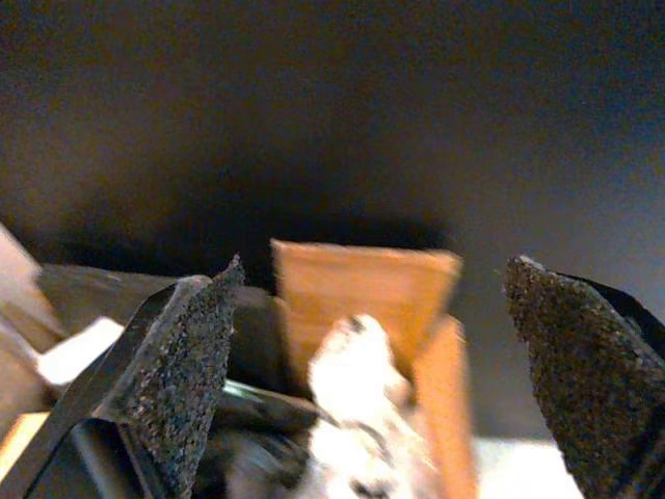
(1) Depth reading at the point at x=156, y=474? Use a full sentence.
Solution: The point at x=156, y=474 lies at roughly 6.5 centimeters from the camera.
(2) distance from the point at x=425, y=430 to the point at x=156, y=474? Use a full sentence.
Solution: The Euclidean distance from the point at x=425, y=430 to the point at x=156, y=474 measures 38.8 centimeters.
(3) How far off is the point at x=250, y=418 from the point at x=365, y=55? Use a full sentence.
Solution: Measured point to point, the point at x=365, y=55 and the point at x=250, y=418 are 35.0 centimeters apart.
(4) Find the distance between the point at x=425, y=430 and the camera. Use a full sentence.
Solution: Seen from the camera, the point at x=425, y=430 lies at a depth of 40.5 centimeters.
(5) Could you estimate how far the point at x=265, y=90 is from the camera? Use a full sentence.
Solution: The distance from the camera to the point at x=265, y=90 is 28.5 centimeters.
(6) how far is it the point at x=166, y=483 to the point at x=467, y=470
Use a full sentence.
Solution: The segment joining the point at x=166, y=483 and the point at x=467, y=470 has a length of 35.3 centimeters.
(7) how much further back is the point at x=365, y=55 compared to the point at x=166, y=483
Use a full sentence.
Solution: Measured from the camera, the point at x=365, y=55 sits behind the point at x=166, y=483 by 19.1 centimeters.
